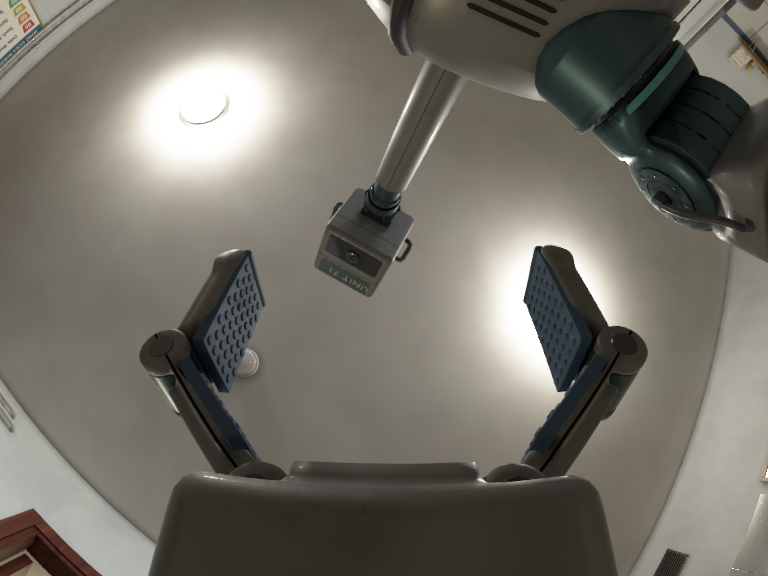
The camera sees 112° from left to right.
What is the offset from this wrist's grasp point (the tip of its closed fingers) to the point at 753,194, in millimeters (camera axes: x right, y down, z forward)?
(214, -50, 18)

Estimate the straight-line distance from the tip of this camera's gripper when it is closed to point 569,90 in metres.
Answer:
0.204

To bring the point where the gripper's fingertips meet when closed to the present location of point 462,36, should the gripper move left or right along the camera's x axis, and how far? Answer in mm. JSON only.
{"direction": "right", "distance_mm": 51}

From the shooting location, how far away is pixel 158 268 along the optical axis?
146.7 cm

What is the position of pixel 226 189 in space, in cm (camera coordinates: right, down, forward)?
(-69.7, -43.6, 160.9)

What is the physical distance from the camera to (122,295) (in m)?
1.407

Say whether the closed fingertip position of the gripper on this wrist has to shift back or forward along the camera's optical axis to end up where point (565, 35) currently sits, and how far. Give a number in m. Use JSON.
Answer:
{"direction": "forward", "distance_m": 0.066}

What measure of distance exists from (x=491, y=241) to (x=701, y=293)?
5.400 feet

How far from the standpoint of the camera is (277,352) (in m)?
1.480

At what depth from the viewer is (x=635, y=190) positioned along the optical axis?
2097mm

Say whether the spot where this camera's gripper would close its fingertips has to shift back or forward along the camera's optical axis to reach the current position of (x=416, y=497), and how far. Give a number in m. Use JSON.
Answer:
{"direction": "back", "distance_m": 0.085}

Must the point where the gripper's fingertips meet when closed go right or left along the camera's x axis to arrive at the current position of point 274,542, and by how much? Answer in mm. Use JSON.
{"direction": "left", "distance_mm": 18}

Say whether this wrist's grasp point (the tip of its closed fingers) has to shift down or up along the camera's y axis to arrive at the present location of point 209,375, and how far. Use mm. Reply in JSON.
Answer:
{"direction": "down", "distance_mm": 32}

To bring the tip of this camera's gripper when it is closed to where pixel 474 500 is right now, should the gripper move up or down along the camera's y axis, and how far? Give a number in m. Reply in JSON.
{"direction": "down", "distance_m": 0.036}

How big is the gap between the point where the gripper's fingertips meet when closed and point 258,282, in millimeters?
48

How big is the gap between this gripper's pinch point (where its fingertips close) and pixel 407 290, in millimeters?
1509

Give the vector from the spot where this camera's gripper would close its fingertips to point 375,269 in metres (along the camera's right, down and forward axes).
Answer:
(-0.018, -0.029, 0.575)

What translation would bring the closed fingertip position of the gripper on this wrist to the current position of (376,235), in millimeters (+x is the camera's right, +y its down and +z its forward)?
(-17, -90, 568)

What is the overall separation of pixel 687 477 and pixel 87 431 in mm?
3017

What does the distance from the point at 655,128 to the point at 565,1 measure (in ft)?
0.358
